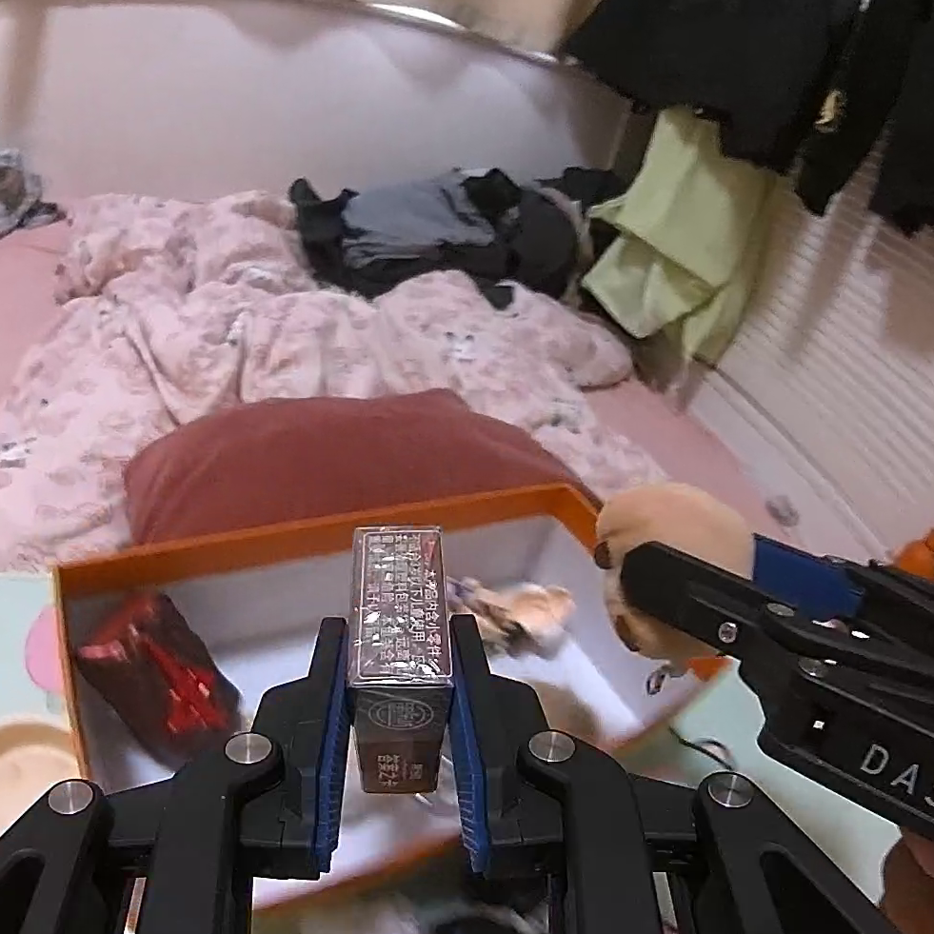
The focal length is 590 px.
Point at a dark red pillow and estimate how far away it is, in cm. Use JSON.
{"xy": [323, 456], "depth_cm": 33.8}
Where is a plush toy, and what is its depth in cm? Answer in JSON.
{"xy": [668, 523], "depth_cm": 14.9}
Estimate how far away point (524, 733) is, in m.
0.082
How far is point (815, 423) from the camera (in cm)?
81.8
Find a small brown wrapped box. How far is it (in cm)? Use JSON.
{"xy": [400, 646], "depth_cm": 10.3}
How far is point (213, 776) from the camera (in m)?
0.068
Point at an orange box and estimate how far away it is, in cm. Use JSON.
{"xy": [302, 544], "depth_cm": 22.4}
